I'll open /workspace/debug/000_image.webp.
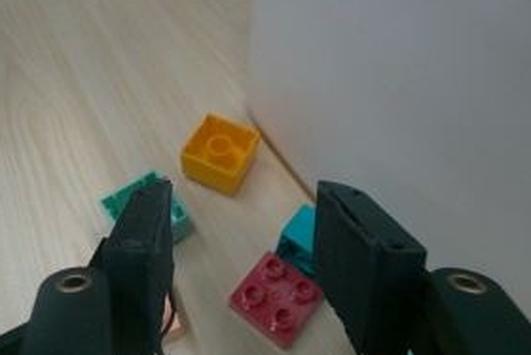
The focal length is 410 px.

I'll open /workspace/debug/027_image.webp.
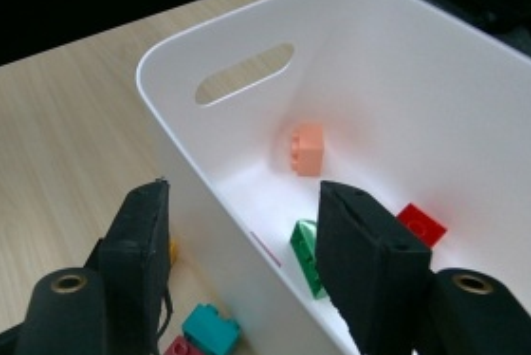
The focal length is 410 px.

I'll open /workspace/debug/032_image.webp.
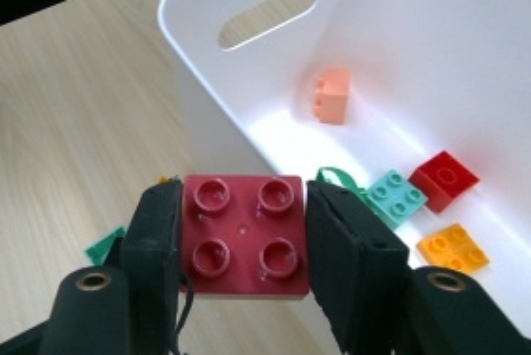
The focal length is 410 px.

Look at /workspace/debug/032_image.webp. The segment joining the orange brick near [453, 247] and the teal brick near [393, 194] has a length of 5.1 cm.
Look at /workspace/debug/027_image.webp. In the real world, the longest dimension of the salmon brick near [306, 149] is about 4.2 cm.
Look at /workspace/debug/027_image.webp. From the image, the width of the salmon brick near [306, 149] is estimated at 2.6 cm.
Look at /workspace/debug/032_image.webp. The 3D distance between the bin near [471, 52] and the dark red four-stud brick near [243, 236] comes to 24.4 cm.
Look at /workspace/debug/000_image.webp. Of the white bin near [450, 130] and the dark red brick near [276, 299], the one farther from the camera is the dark red brick.
